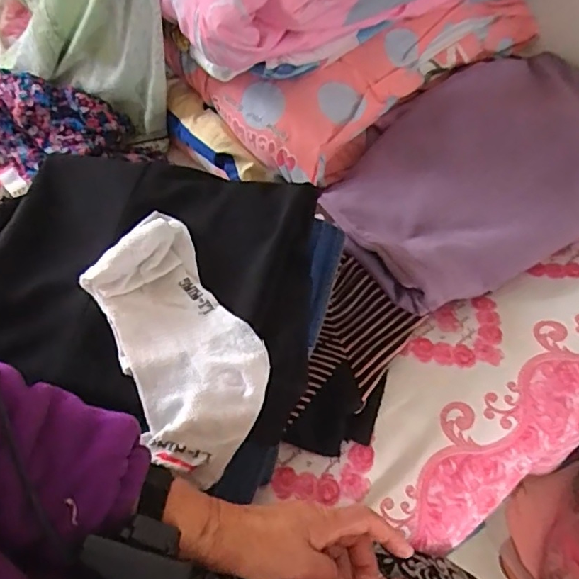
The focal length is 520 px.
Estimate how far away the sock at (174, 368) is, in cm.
46.8
